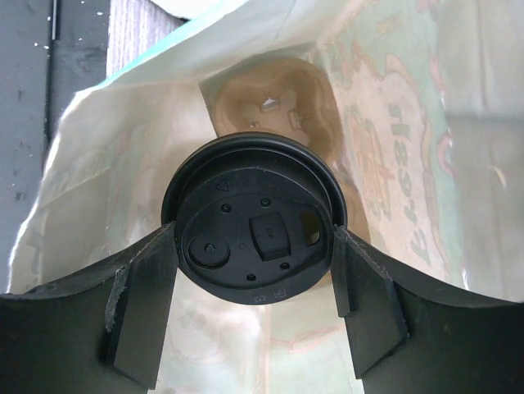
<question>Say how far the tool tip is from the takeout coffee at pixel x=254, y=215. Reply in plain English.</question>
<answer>roughly 1.4 cm</answer>
